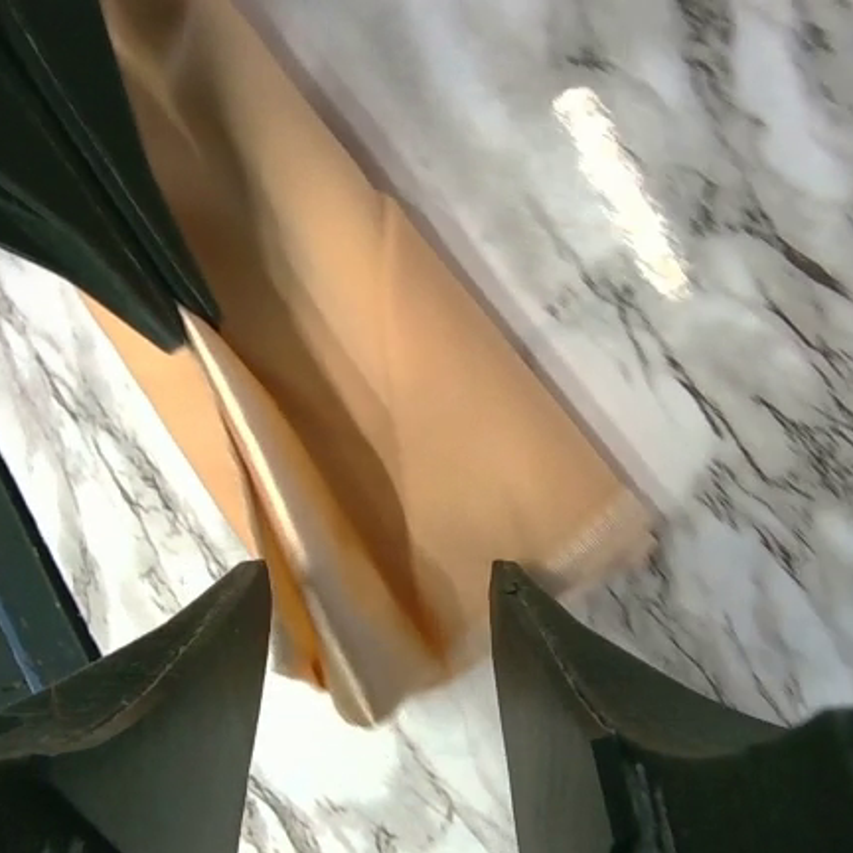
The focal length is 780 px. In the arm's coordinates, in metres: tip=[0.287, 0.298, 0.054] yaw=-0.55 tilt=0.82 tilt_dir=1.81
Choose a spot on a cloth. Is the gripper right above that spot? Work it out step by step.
Cloth: pixel (368, 429)
Where the gripper would land: (447, 541)
Error right in the image ≈ -0.024 m
Error up in the image ≈ 0.020 m
Image right, in the arm's axes = (cos(yaw), sin(yaw)) = (cos(-0.55), sin(-0.55)) = (0.853, -0.523)
Image up, in the arm's axes = (-sin(yaw), cos(yaw)) = (0.523, 0.853)
Move = error right × image right + error up × image up = -0.024 × (0.853, -0.523) + 0.020 × (0.523, 0.853) = (-0.010, 0.030) m
New position = tip + move = (0.287, 0.298) + (-0.010, 0.030) = (0.277, 0.328) m
Distance to move = √((-0.010)² + 0.030²) = 0.032 m
Lined up (within 0.02 m)? 0.032 ≥ 0.02, so no
